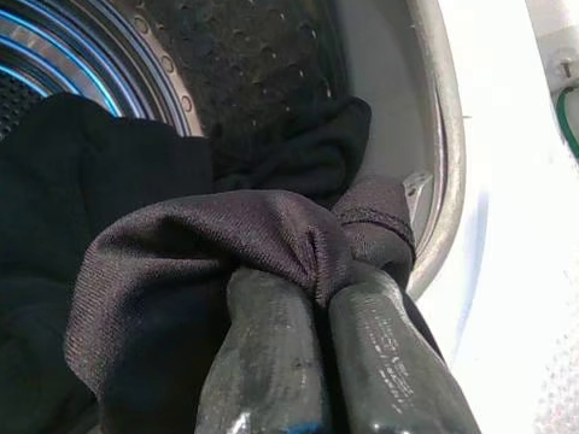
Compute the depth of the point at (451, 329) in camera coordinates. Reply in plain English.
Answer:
Seen from the camera, the point at (451, 329) lies at a depth of 263 mm.
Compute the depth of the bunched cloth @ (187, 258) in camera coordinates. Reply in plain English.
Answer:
Seen from the camera, the bunched cloth @ (187, 258) lies at a depth of 87 mm.
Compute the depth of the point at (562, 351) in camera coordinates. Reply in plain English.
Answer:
Seen from the camera, the point at (562, 351) lies at a depth of 282 mm.
